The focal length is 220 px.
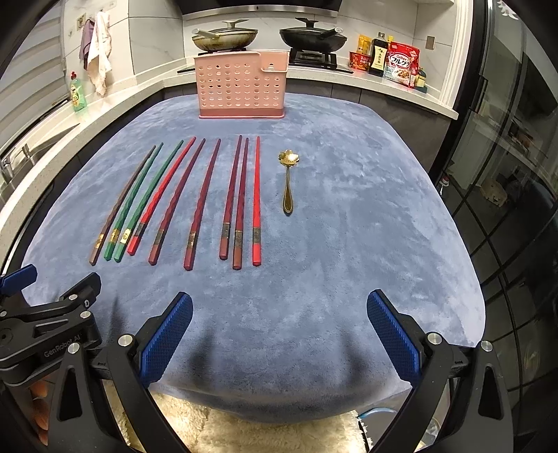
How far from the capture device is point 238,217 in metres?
0.219

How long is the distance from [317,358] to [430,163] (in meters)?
1.184

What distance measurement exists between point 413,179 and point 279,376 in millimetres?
337

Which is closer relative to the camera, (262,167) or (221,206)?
(221,206)

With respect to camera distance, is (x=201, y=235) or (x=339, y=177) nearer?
(x=201, y=235)

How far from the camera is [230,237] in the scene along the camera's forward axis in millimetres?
207

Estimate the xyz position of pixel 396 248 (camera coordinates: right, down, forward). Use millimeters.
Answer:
(125, 16, 210)

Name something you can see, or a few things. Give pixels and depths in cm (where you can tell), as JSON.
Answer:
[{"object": "fluffy white rug", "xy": [272, 431]}, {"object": "pink perforated utensil holder", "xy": [241, 87], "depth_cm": 34.4}, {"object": "small gold spoon", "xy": [288, 181], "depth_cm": 26.5}]

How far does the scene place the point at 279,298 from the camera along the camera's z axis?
172mm

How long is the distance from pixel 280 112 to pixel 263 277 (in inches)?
14.19

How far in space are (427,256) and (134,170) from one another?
0.426 metres

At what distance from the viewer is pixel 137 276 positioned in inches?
6.73

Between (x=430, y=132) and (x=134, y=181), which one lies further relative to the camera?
(x=430, y=132)

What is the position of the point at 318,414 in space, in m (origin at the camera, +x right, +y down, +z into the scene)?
(0.028, 0.133, 0.116)

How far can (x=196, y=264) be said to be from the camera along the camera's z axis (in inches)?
7.32

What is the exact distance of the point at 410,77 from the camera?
28.89 inches

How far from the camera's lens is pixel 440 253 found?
210mm

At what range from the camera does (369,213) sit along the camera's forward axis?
0.790ft
